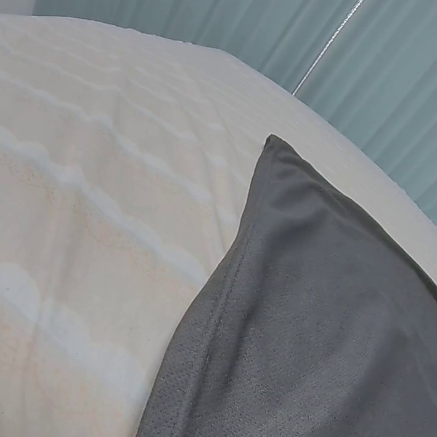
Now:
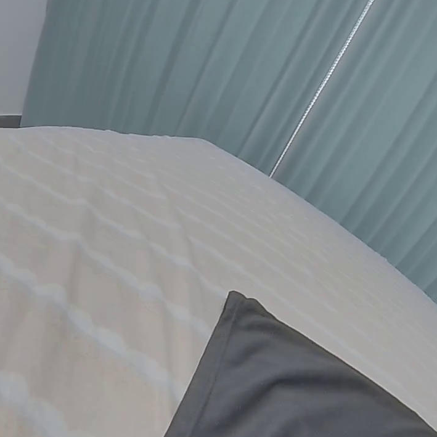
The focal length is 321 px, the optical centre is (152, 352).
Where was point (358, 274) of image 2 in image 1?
[378, 190]
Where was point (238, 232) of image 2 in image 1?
[265, 123]
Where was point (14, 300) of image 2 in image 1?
[62, 121]
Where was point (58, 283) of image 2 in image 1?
[102, 116]
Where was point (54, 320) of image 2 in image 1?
[102, 139]
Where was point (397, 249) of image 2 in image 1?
[416, 186]
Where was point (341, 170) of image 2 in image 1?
[365, 98]
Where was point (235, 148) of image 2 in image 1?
[256, 65]
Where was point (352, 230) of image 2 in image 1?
[372, 160]
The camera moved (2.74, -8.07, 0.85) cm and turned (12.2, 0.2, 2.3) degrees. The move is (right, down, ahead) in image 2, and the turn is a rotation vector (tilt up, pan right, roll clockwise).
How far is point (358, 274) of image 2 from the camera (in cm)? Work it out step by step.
In image 1: (378, 190)
Lens distortion: too large to triangulate
Depth ~ 67.5 cm
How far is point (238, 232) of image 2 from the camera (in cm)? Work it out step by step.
In image 1: (265, 123)
Lens distortion: too large to triangulate
Depth ~ 49.1 cm
